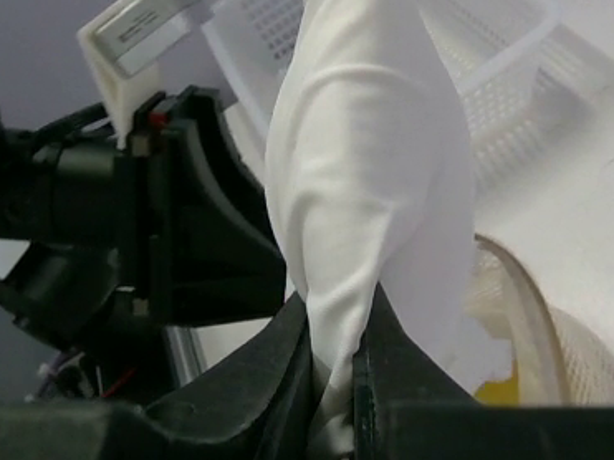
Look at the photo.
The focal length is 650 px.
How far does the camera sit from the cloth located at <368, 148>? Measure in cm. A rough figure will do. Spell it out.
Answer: twelve centimetres
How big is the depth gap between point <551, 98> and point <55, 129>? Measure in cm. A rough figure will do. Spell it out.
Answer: twenty-six centimetres
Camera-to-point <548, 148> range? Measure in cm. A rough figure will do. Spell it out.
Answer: fifty-five centimetres
